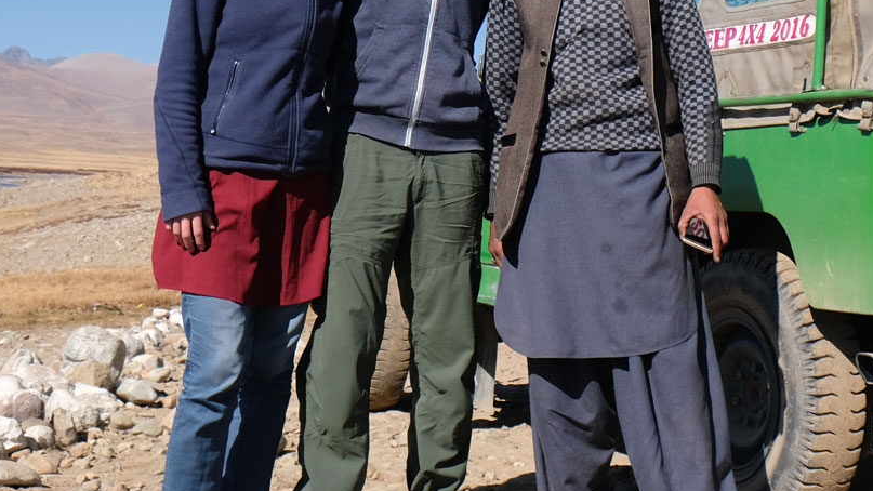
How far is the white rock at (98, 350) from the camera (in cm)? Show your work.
Opposite edges: (62, 353), (127, 353)
Real size ≈ 38.4 cm
Apparent size = 127 − 62 = 65 px
Focal length ≈ 1300 px
Depth = focal length × real size ÷ apparent size = 1300 × 38.4 ÷ 65 = 768.0 cm
